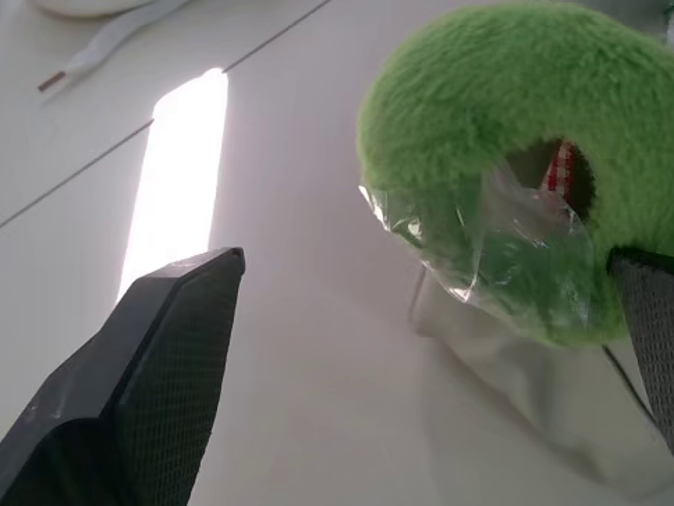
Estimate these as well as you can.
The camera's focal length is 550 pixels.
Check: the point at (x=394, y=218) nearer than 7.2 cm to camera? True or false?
false
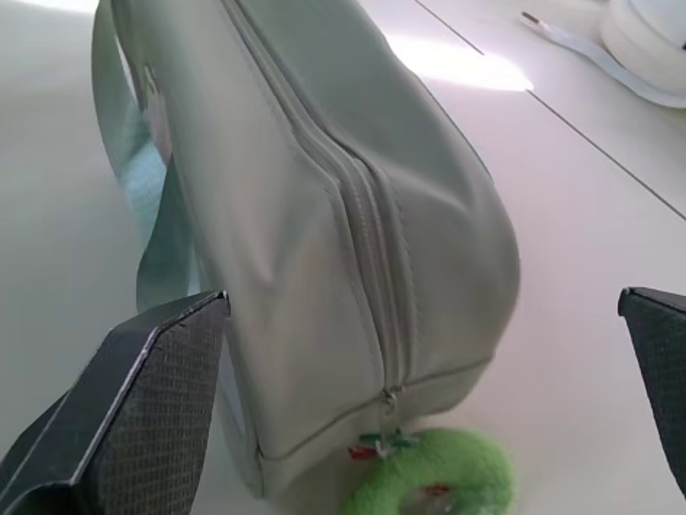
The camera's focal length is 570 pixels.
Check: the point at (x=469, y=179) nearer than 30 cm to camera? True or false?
true
